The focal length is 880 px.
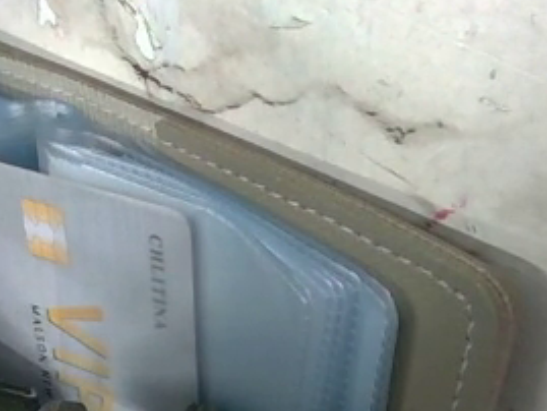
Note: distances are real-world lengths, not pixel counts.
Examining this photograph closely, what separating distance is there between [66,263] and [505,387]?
0.235 feet

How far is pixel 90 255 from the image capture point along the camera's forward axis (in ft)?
0.456

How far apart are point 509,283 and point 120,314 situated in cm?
6.4

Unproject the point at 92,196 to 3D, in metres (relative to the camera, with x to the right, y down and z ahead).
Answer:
(-0.028, -0.001, 0.134)

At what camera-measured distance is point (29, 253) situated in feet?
0.480

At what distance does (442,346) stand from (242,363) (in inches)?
1.33

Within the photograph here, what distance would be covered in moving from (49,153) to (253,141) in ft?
0.116

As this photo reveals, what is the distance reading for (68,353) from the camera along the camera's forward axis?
153 millimetres

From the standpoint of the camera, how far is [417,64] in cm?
10.3

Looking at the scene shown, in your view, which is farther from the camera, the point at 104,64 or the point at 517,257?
the point at 104,64

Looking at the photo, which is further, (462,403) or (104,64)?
(104,64)

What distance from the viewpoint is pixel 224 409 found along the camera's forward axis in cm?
13.7

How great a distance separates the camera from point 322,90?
11.3 cm

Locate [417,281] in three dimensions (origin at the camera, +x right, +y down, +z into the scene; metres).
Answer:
(0.017, 0.009, 0.109)

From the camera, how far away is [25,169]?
139 mm

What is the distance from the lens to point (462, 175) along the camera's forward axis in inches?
4.11

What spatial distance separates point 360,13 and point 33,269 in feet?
0.241

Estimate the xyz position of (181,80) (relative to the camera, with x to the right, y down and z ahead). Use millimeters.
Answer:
(-13, -18, 129)

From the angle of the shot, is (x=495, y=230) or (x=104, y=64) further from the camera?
(x=104, y=64)

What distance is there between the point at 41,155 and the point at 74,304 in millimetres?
25

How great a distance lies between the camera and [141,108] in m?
0.136
